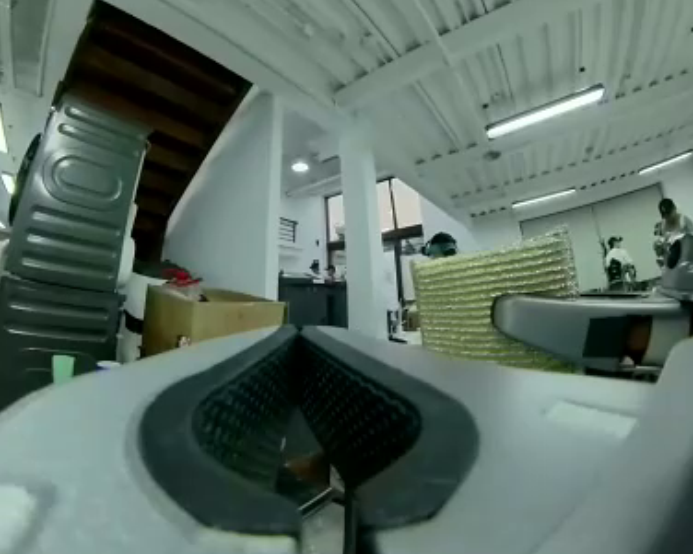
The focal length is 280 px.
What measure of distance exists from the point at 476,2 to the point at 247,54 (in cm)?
160.1

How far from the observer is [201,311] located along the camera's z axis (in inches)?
41.47

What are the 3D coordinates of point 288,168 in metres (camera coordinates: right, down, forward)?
(-0.809, -1.533, 3.692)

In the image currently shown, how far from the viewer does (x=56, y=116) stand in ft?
2.10

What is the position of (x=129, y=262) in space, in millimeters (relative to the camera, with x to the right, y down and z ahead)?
(-963, -10, 1044)

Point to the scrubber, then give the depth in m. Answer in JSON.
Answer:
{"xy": [494, 291], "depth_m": 0.183}

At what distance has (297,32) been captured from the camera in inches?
53.80

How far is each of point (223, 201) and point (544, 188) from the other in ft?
16.94

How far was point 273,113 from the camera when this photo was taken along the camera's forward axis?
1.71 meters

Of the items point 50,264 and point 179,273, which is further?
point 179,273

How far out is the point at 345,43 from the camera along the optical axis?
150.5 cm

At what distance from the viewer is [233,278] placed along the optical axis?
1807 mm

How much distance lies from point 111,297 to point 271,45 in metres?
1.80

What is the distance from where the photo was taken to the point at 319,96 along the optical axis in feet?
6.03

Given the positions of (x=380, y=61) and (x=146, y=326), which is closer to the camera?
(x=146, y=326)

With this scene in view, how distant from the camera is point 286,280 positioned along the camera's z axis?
6.181 feet

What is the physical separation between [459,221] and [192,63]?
524.9cm

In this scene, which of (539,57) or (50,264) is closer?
(50,264)
